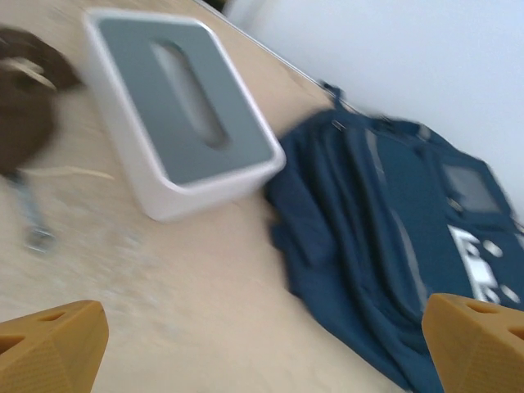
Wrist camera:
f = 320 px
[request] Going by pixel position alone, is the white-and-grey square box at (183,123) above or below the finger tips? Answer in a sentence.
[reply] The white-and-grey square box at (183,123) appears above the finger tips in the camera image.
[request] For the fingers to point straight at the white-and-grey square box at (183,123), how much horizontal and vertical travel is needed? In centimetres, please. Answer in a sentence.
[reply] The in-plane displacement between the gripper axis and the white-and-grey square box at (183,123) amounts to 6.6 cm left and 1.1 cm up.
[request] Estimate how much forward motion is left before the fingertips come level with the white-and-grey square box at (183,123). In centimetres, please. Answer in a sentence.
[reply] Only counting the approach direction, the white-and-grey square box at (183,123) is forward of the fingertip plane by 18.9 cm.
